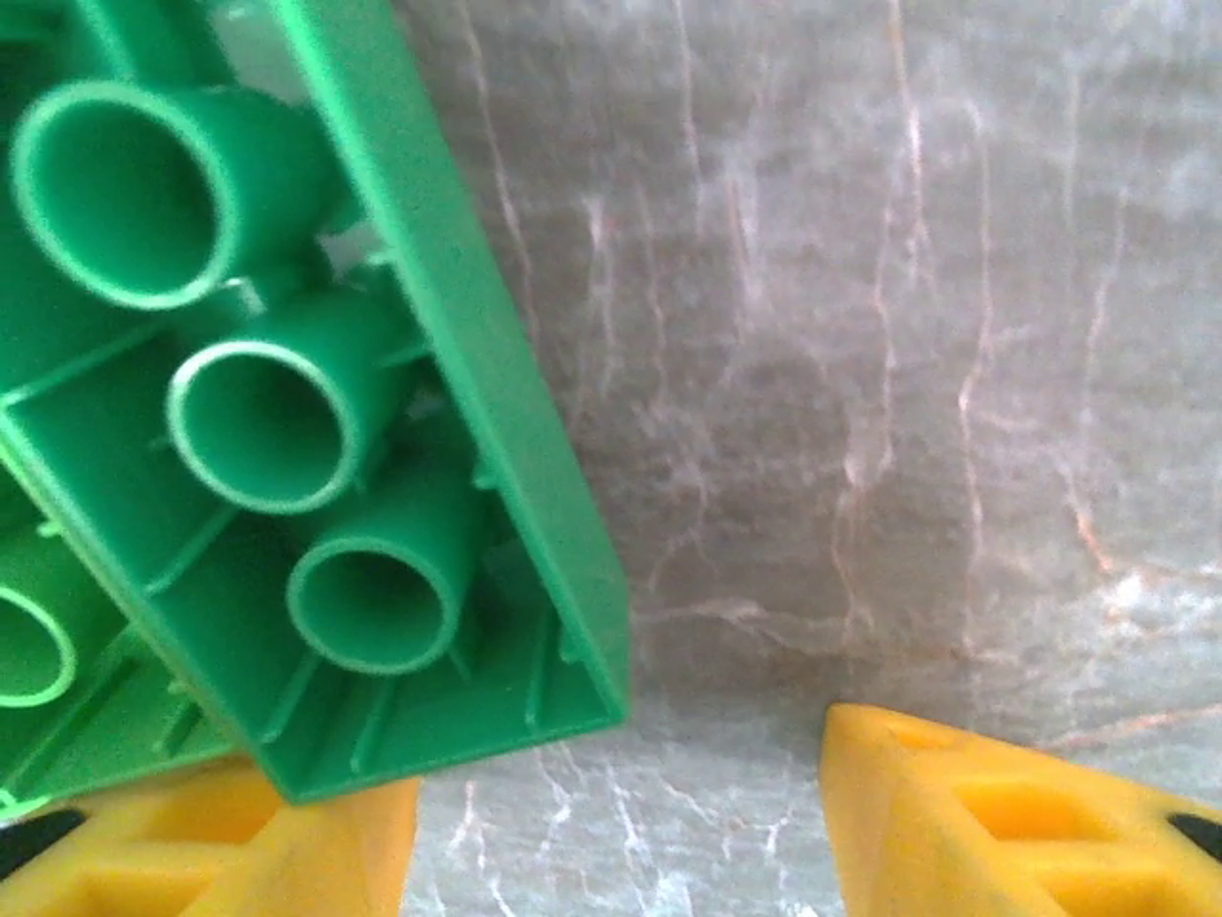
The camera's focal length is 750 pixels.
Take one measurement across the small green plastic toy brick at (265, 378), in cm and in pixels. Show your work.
Real size ~ 3.6 cm
Endpoints: (25, 477), (502, 282)
Apparent size = sqrt((502 - 25)**2 + (477 - 282)**2) = 515 px
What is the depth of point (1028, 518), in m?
0.078
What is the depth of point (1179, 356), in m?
0.071
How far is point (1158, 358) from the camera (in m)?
0.071
